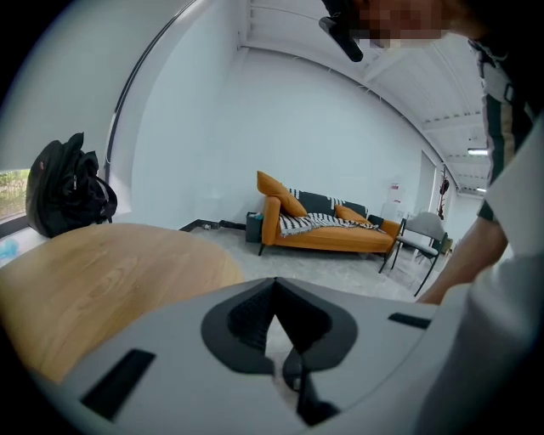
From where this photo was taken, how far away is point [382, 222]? ~1448 millimeters
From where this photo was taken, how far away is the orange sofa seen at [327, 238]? ~1083 millimeters
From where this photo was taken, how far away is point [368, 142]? ~1568 millimeters
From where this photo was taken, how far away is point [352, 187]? ~1708 millimeters
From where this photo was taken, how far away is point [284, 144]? ~1466 millimeters
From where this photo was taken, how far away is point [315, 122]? ~1436 millimeters
